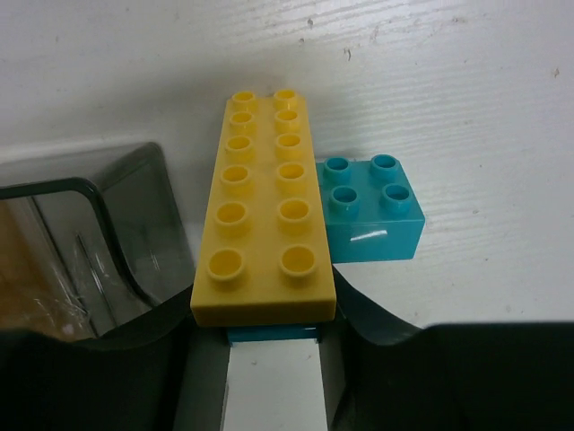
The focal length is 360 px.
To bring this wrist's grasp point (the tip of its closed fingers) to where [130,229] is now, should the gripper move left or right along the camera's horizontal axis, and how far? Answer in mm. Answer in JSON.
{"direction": "left", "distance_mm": 46}

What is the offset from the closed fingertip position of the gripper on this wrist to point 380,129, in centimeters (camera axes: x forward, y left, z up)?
(0.3, -4.5, 5.7)

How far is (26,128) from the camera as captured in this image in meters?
0.150

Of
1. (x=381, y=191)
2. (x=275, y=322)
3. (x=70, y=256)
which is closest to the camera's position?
(x=275, y=322)

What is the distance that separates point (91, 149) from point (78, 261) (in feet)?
0.199

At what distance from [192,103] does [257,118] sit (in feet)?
0.116

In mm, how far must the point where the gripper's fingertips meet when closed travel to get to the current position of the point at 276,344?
76

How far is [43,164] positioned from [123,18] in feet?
0.232

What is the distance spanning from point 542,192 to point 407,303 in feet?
0.277

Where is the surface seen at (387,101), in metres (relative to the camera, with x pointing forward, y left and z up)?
(0.147, -0.041, 0.048)

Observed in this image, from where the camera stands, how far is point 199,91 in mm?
145

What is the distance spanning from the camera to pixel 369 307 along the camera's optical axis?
0.091 metres

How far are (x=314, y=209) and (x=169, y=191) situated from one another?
8.9 centimetres

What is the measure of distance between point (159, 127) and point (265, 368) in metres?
0.148

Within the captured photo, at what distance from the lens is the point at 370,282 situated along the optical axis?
18.5cm

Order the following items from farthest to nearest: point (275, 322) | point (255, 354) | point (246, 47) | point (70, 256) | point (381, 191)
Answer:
point (255, 354)
point (70, 256)
point (246, 47)
point (381, 191)
point (275, 322)

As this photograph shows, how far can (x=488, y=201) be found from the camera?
0.167 m

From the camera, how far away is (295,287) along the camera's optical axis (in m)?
0.081

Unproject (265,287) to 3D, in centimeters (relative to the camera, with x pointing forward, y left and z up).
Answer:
(8.1, 0.5, -1.6)

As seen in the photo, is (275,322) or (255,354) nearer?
(275,322)

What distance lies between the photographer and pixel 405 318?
195 mm

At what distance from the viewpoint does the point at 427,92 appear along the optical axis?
146 millimetres

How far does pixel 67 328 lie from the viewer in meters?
0.188

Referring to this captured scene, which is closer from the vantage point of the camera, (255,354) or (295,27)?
(295,27)

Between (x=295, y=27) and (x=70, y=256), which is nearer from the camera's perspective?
(x=295, y=27)

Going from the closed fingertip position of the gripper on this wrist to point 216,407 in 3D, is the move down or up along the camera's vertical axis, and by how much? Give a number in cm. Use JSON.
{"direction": "down", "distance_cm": 3.6}

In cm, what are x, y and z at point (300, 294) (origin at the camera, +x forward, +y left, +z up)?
(8.0, -0.3, -1.7)
